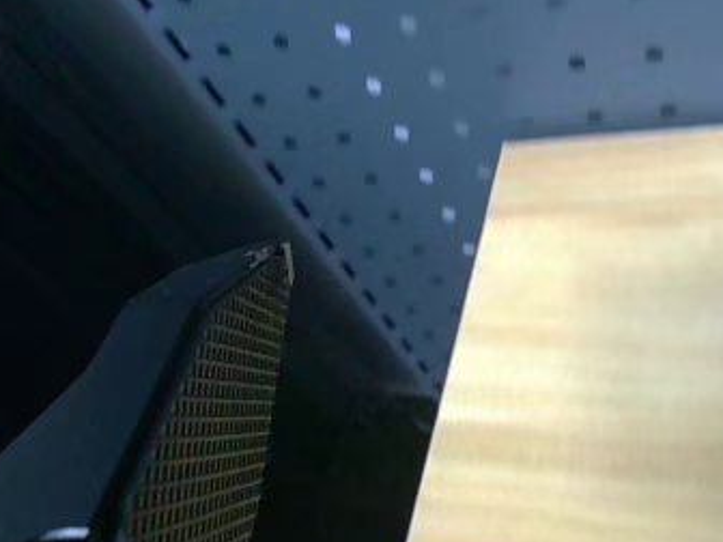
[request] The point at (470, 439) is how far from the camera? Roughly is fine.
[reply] 24 centimeters.
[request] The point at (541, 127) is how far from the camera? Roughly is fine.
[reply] 30 centimeters.
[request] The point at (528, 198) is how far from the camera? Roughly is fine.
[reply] 28 centimeters.
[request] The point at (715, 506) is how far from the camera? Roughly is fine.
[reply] 20 centimeters.
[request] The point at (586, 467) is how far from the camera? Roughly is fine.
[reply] 22 centimeters.
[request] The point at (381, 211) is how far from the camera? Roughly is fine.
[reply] 38 centimeters.
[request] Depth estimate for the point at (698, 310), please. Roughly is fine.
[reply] 23 centimeters.
